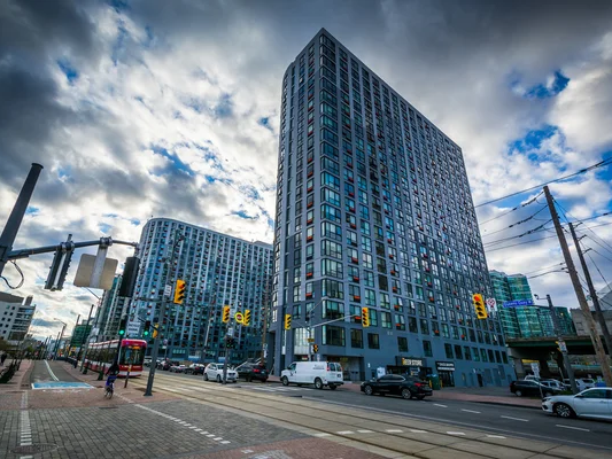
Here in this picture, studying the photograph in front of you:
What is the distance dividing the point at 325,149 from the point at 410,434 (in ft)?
154

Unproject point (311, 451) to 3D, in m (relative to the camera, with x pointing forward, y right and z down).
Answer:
(7.17, 0.13, 5.08)

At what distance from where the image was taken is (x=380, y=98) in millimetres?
72047

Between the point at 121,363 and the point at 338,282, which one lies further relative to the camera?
the point at 338,282

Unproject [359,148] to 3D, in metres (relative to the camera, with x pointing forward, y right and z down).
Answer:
(59.08, 10.15, -15.26)

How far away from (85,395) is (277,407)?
10.4 metres

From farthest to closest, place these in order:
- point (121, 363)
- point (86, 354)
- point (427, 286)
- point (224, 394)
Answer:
point (427, 286), point (86, 354), point (121, 363), point (224, 394)

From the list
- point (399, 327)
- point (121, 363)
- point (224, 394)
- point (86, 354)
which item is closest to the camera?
point (224, 394)

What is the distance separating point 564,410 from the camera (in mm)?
15535

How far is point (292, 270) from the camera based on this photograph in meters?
48.7

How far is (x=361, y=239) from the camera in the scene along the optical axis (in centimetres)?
5131

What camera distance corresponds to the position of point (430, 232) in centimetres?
6868

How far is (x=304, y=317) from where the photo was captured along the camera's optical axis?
145 ft

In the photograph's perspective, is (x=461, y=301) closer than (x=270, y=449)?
No

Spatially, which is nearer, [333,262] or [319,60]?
[333,262]

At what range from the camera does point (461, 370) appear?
59067 mm

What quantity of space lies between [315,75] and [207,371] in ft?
175

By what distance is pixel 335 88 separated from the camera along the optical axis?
5956 cm

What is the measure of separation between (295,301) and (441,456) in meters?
39.7

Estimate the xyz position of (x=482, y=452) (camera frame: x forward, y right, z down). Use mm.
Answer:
(7739, 4298, 5425)

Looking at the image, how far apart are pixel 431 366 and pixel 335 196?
32.9m

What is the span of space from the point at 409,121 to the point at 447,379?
192ft

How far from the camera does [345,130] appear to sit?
2261 inches
